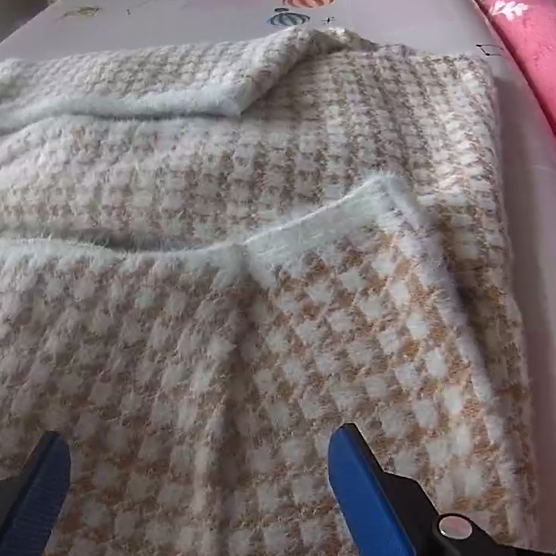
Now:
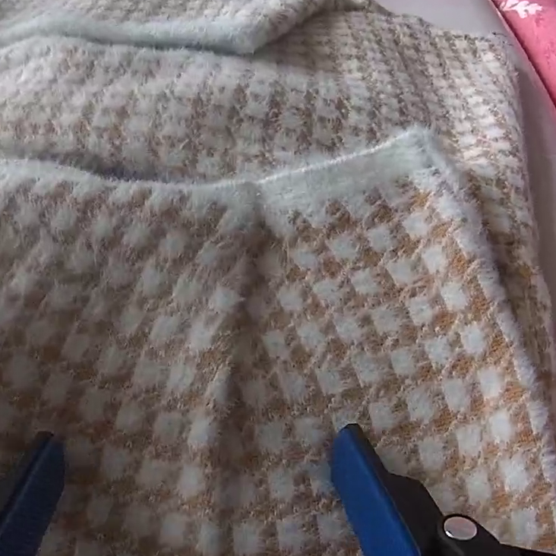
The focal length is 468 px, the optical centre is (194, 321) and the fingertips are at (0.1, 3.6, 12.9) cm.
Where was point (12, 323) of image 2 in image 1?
[47, 377]
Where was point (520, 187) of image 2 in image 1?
[492, 210]
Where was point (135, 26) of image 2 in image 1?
[135, 99]
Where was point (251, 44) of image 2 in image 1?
[237, 107]
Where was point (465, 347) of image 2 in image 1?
[430, 371]
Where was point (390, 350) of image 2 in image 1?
[363, 378]
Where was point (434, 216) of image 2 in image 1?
[398, 255]
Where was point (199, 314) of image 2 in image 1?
[199, 362]
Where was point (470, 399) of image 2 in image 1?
[438, 416]
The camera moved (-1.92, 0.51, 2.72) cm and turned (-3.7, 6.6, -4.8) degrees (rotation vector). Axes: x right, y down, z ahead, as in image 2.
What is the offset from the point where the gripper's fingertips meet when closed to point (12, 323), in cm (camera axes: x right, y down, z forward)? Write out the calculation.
Match in image 1: (47, 377)
Lens distortion: too large to triangulate
Depth ≈ 12.7 cm
Right of the camera ≈ -5.2 cm
Down from the camera ≈ 0.1 cm
Offset = (right, down, depth) - fingertips = (-5.2, 0.1, 12.7) - (0.1, 3.6, 12.9) = (-5.3, -3.5, -0.2) cm
Would closing now pinch that exact spot? no
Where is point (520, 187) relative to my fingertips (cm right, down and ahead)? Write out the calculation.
Match in image 1: (492, 210)
Lens distortion: too large to triangulate
Depth ≈ 14.6 cm
Right of the camera ≈ 12.8 cm
Down from the camera ≈ -5.2 cm
Offset = (right, down, depth) - fingertips = (12.8, -5.2, 14.6) - (0.1, 3.6, 12.9) = (12.7, -8.8, 1.7) cm
Would closing now pinch that exact spot? no
